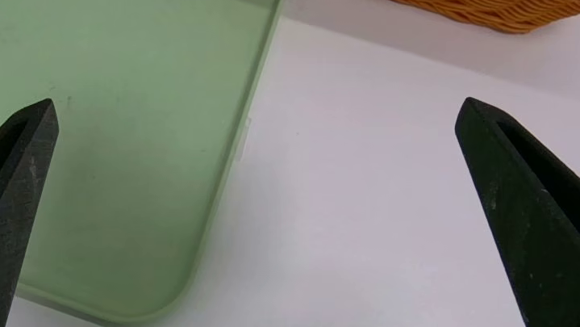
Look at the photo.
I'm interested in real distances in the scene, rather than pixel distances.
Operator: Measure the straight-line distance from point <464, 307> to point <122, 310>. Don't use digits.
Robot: One hundred eighty-seven millimetres
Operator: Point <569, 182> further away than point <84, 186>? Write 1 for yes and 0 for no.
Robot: 0
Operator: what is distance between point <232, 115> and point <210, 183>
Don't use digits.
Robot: Forty-eight millimetres
